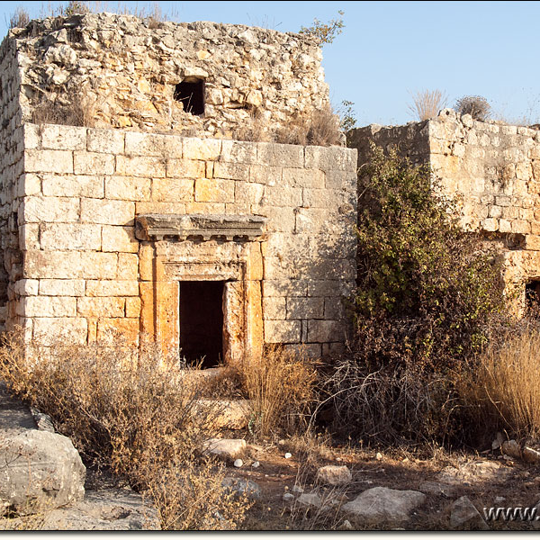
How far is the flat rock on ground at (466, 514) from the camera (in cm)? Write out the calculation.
Endpoints: (449, 523), (487, 523)
True size ≈ 29.5 cm
Size in pixels = 487 − 449 = 38 px
Focal length ≈ 700 px
Depth = focal length × true size / size in pixels = 700 × 29.5 / 38 = 543.4 cm
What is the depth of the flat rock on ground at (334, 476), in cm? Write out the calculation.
Endpoints: (316, 475), (352, 475)
True size ≈ 32.8 cm
Size in pixels = 352 − 316 = 36 px
Depth = focal length × true size / size in pixels = 700 × 32.8 / 36 = 637.8 cm
